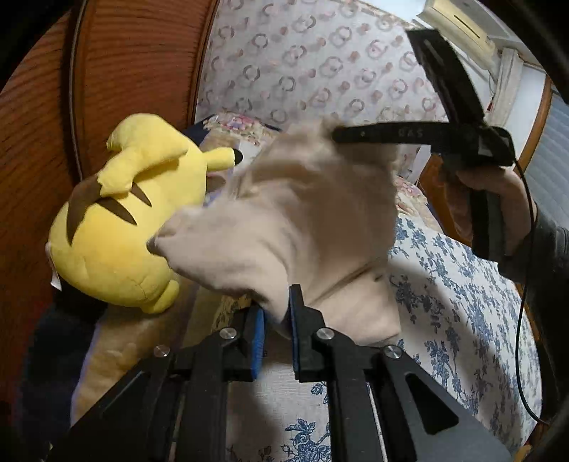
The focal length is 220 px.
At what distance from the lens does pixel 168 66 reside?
53.4 centimetres

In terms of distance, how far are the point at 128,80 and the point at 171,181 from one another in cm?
42.5

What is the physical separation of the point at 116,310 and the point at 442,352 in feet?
1.545

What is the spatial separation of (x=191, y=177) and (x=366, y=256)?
35.8 cm

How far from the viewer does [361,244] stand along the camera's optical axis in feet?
0.516

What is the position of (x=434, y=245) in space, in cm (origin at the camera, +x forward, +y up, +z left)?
(26.3, -1.0, -22.7)

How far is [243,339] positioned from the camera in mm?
75

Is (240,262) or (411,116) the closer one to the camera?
(240,262)

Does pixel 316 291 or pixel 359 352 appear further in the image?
pixel 316 291

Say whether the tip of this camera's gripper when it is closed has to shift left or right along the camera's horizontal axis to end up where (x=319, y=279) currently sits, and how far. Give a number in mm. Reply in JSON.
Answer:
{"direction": "right", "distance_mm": 27}

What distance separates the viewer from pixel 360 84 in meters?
1.422

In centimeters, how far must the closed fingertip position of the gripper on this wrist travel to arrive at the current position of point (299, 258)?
2.6

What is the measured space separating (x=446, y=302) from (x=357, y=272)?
14.5 cm

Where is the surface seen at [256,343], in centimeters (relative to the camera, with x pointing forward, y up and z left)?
(7.4, -3.8, 0.8)

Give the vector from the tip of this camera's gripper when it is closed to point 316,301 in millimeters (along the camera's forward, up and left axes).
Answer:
(14, -8, -25)

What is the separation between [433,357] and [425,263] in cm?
12.5

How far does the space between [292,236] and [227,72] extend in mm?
1976

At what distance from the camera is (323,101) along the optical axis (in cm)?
157.3

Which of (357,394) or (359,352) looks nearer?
(357,394)

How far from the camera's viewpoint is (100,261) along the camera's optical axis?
20.4 centimetres

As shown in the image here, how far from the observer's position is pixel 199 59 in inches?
27.21

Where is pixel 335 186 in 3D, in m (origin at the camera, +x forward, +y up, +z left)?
(0.150, 0.037, -0.040)

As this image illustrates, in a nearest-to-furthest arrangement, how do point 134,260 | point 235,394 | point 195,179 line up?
point 235,394 → point 134,260 → point 195,179

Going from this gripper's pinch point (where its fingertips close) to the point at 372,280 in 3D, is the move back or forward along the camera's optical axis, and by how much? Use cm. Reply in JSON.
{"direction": "forward", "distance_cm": 3.1}

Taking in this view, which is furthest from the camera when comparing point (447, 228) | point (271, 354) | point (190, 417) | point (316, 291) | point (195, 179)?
point (447, 228)

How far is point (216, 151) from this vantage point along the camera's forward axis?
1.590 feet

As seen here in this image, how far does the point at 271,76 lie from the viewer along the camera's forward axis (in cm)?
145.4
